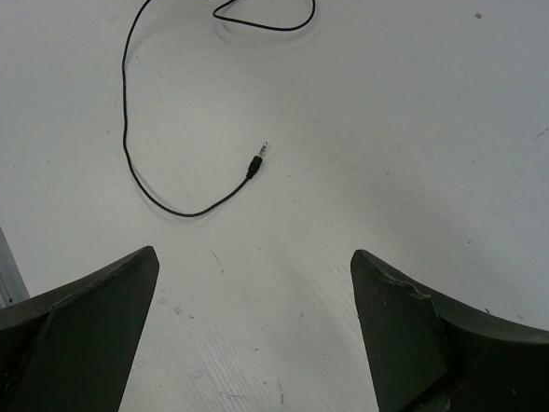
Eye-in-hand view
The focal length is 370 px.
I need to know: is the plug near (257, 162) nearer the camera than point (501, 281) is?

no

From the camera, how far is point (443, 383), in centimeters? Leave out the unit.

7.7

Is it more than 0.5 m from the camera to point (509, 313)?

no

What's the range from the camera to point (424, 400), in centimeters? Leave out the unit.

8.5

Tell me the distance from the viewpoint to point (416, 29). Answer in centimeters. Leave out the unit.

34.7

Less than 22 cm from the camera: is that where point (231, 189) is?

no

